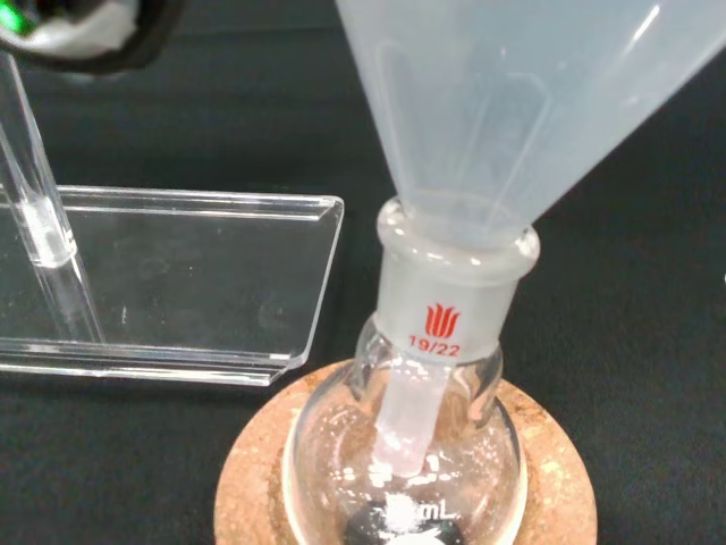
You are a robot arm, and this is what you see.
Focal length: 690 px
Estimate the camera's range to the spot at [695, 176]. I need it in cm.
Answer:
Approximately 30.3 centimetres
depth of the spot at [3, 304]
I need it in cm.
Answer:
Approximately 24.1 centimetres
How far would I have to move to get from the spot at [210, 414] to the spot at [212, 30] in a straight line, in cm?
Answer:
Approximately 35.4 centimetres
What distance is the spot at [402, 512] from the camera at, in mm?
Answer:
Approximately 125 millimetres
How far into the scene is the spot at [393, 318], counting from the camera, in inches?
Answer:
Approximately 4.6 inches
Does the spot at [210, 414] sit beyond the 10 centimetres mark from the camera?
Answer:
Yep
